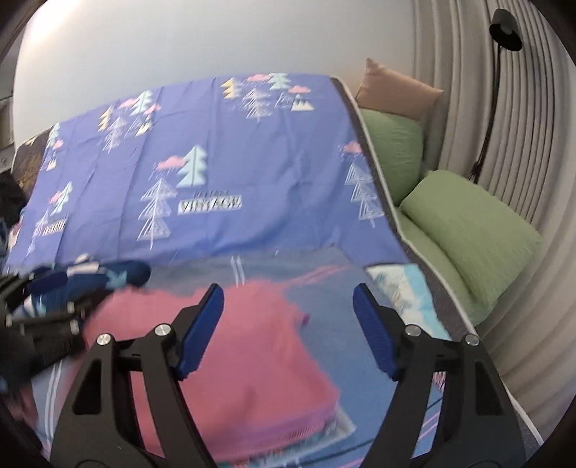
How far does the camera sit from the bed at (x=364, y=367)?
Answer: About 239mm from the camera.
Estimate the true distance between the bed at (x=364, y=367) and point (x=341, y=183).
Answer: Looks like 522mm.
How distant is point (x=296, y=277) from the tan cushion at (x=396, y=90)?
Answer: 857mm or so.
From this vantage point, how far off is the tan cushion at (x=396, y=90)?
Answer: Somewhere near 717mm.
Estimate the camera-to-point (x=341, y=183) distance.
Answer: Approximately 648mm.
